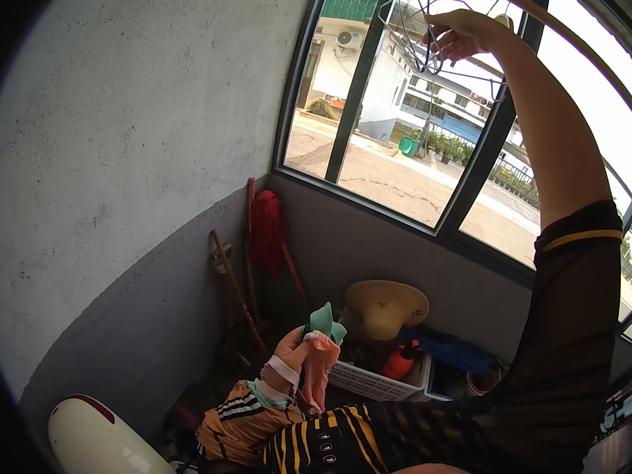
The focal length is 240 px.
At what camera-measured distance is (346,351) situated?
1234 mm

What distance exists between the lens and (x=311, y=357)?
0.350 metres

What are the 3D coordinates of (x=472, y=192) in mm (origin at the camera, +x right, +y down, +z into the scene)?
(537, -154, 700)

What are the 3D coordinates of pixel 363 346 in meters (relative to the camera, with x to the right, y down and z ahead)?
(0.253, 0.615, 1.235)

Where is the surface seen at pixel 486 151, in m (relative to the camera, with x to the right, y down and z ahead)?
(0.551, -0.285, 0.614)

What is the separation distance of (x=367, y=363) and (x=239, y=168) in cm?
124.7

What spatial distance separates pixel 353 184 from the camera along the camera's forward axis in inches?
141.66

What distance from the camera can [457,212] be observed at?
0.770m

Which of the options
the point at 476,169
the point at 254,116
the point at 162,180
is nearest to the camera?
the point at 162,180

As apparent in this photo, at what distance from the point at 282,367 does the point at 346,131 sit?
0.831 meters

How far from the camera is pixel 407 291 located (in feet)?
3.215

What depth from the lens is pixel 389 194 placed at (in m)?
3.501

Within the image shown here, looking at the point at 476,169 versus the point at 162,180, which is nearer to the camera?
the point at 162,180

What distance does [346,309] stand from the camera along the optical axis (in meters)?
1.172

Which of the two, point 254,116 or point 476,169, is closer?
point 476,169

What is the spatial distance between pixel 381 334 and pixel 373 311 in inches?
4.43

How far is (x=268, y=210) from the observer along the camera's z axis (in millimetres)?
963

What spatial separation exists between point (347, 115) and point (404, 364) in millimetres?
1185

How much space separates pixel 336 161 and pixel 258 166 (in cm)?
31.1

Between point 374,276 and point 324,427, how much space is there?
89.8 cm

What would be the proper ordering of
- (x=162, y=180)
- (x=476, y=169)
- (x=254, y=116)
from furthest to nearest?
(x=254, y=116) > (x=476, y=169) > (x=162, y=180)

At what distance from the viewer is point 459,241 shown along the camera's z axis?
2.638ft
